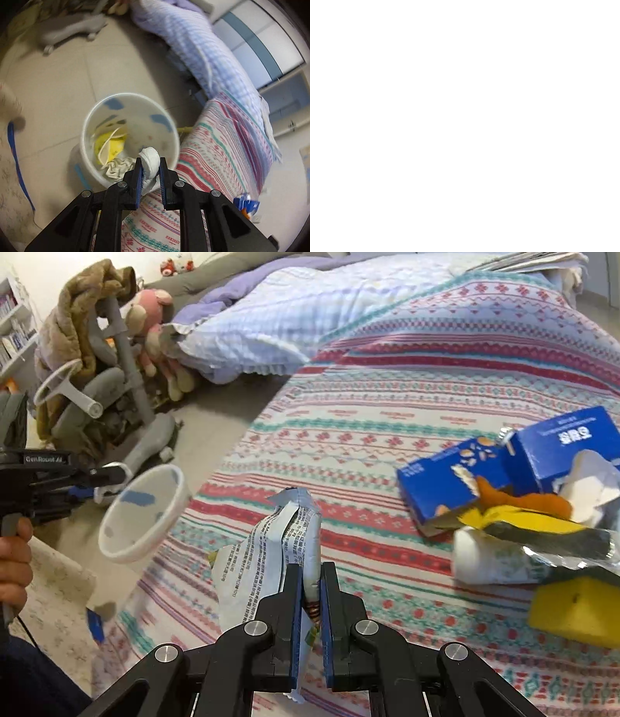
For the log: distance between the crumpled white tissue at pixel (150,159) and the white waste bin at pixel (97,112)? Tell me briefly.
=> Around 14.5 cm.
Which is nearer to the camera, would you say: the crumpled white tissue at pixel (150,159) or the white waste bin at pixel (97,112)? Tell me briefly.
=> I'd say the crumpled white tissue.
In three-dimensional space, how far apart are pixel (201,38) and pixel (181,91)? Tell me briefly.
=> About 42.6 cm, straight-line.
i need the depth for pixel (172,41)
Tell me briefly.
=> I'd say 55.9 cm.
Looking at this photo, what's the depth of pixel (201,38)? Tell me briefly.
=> Approximately 45.4 cm.
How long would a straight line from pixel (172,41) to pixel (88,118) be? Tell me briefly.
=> About 67.7 cm, straight-line.
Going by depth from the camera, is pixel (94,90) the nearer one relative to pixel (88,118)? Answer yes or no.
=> No.
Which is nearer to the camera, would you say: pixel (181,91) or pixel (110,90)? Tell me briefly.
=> Pixel (110,90) is nearer the lens.
